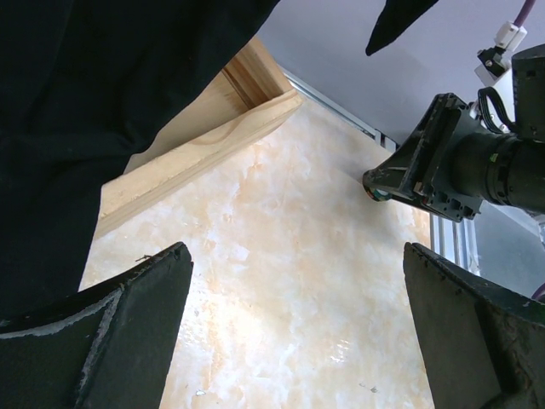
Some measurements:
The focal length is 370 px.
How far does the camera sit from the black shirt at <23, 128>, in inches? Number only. 7.8
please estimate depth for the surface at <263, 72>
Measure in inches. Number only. 12.7
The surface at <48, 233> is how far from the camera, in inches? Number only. 7.5
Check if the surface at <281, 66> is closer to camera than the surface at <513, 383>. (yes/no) no
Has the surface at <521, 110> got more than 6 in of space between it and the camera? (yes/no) yes
